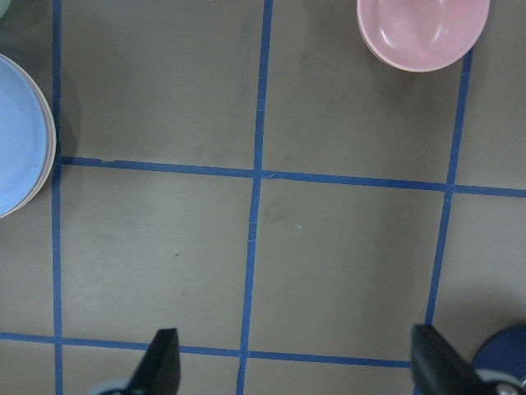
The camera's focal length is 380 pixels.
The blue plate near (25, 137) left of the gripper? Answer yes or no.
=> yes
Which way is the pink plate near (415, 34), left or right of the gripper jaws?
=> right
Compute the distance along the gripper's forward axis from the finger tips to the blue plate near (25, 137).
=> 30.0 centimeters
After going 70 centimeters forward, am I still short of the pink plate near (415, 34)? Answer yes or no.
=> no
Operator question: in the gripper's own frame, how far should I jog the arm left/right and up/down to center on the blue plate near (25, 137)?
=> 29.5 centimeters left, 9.5 centimeters up
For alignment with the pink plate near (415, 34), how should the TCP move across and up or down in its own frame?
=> 15.8 centimeters right, 21.0 centimeters up
